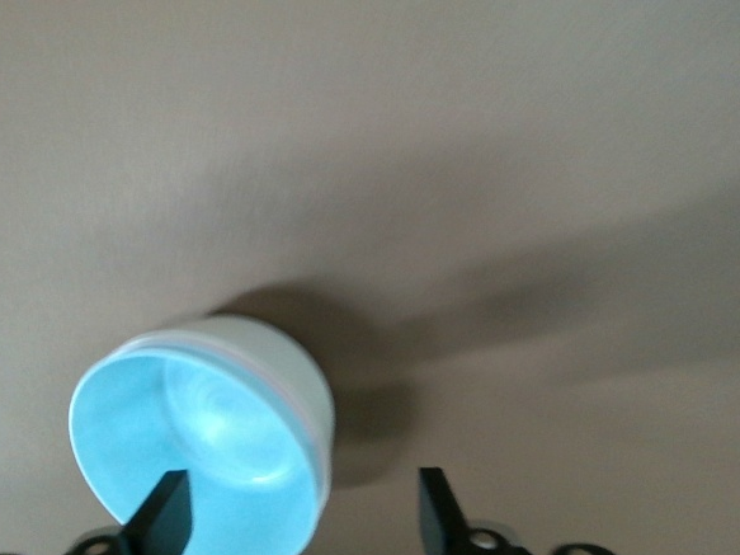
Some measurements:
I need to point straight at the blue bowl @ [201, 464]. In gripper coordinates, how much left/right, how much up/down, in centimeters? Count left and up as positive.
(+5.6, -2.7)
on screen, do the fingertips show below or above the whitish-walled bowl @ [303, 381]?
below
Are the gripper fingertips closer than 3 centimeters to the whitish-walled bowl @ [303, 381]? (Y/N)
N
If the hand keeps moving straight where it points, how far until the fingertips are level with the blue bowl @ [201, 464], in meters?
0.077
